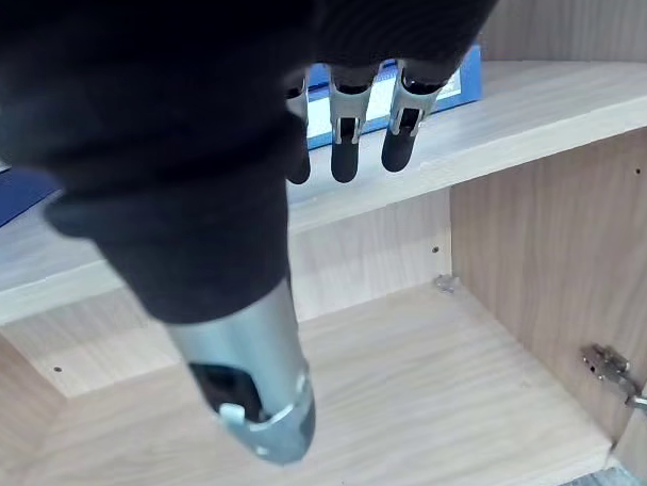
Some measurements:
Give the 3D distance separating point (381, 334) and point (150, 347).
Approximately 0.34 metres
How far is point (644, 35) from me, looking through this camera?
Approximately 0.23 metres
What depth does the camera see point (446, 278) at?
Approximately 0.51 metres
